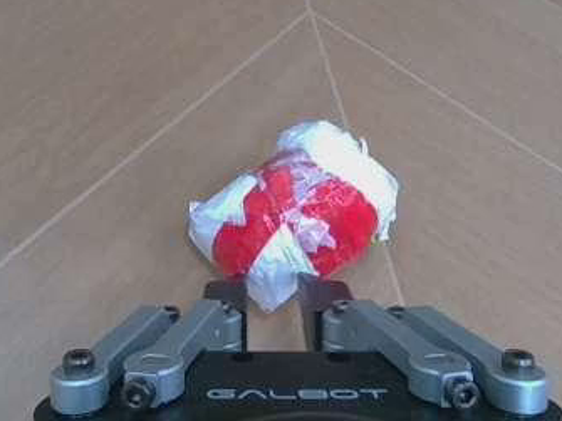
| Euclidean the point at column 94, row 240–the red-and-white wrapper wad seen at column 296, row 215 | 80 mm. |
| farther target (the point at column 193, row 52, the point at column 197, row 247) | The point at column 193, row 52. |
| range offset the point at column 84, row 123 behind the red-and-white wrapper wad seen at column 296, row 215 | 47 mm. |
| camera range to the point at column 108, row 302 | 240 mm. |
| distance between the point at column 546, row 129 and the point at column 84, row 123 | 237 mm. |
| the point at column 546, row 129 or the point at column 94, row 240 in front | The point at column 94, row 240. |
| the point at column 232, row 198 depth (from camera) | 237 mm. |
